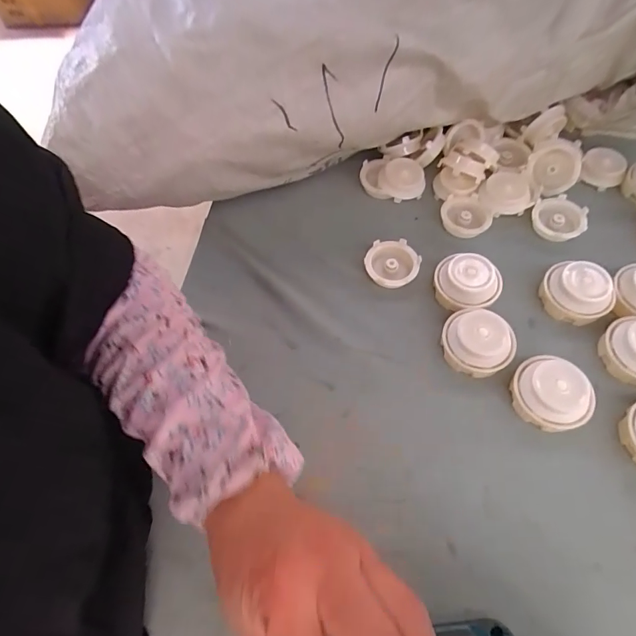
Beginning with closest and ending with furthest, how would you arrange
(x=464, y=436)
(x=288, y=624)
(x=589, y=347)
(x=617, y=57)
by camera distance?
(x=288, y=624) → (x=464, y=436) → (x=589, y=347) → (x=617, y=57)

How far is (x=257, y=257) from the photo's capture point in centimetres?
45.5

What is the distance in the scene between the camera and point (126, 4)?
38.2 cm

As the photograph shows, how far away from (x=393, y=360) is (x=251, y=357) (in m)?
0.14

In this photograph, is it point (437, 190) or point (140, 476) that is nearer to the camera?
point (140, 476)

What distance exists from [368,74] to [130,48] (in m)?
0.21

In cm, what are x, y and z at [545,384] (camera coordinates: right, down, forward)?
(19.0, 5.6, 35.3)

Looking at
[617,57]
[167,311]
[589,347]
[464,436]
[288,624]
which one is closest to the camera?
[288,624]

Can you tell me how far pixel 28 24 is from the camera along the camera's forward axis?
194.6 cm

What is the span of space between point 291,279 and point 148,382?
0.19 metres

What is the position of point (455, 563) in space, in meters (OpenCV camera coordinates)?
(0.103, 0.185, 0.318)

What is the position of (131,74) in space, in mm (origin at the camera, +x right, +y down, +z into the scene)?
(-164, -214, 373)

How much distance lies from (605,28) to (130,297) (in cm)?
52.4

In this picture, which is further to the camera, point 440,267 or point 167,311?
point 440,267

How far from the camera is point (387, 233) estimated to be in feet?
1.49

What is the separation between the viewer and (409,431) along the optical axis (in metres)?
0.37

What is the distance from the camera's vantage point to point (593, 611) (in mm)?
298

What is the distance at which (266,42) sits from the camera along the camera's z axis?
0.34 m

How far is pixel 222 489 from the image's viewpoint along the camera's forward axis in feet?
0.80

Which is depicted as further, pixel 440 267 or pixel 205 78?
pixel 440 267

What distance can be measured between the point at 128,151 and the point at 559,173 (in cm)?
45.7

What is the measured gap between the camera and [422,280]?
438 mm

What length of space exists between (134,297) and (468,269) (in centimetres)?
29.9
